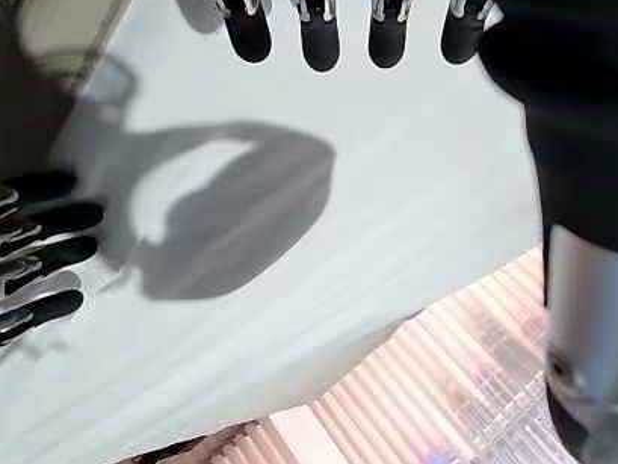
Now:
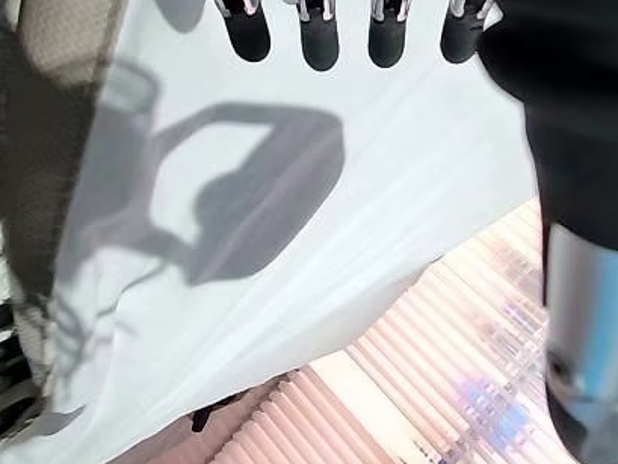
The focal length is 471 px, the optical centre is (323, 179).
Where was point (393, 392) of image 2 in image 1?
[354, 457]
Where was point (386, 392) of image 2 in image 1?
[346, 456]
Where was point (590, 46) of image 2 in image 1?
on the gripper
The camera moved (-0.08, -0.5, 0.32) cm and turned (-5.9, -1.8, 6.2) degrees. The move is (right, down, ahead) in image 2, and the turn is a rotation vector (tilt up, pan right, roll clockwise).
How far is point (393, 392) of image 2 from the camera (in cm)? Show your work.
In image 1: (354, 457)
Lens distortion: small
Corrected for the turn = (354, 457) rotated by (5.9, 1.8, -6.2) degrees = (393, 391)
Disparity in y = 391 - 392 = -1 px, too small to triangulate
Depth by eye ≈ 164.9 cm
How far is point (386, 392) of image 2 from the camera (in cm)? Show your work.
In image 1: (346, 456)
Lens distortion: small
Corrected for the turn = (346, 456) rotated by (5.9, 1.8, -6.2) degrees = (385, 390)
Disparity in y = 390 - 392 = -2 px, too small to triangulate
Depth by eye ≈ 165.4 cm
